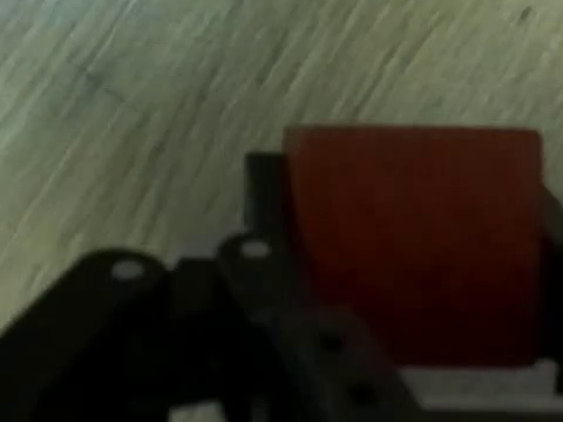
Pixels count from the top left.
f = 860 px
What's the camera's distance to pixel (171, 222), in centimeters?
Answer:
Roughly 19.5 cm.
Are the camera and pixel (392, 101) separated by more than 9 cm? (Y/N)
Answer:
Y
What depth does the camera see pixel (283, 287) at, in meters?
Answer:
The camera is 0.121 m from pixel (283, 287).
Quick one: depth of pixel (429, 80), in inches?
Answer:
8.0 in.
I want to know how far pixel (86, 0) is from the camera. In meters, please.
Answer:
The depth is 0.184 m.
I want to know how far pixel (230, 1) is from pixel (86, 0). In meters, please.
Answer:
Roughly 0.032 m in a straight line.
